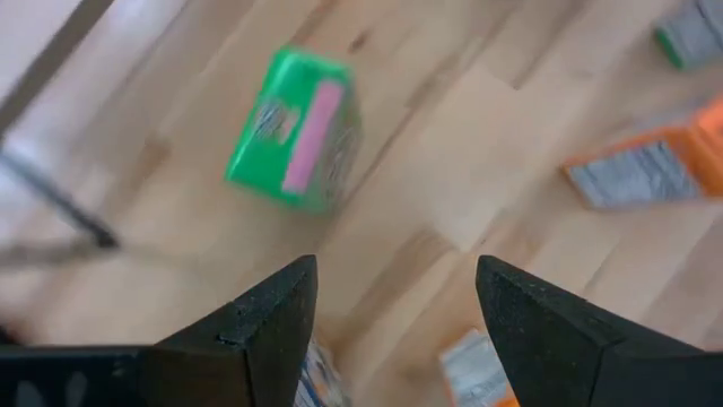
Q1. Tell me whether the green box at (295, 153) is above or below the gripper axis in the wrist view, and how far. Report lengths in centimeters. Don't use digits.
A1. up: two centimetres

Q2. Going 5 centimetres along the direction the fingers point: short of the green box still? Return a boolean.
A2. true

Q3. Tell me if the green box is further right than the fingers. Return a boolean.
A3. false

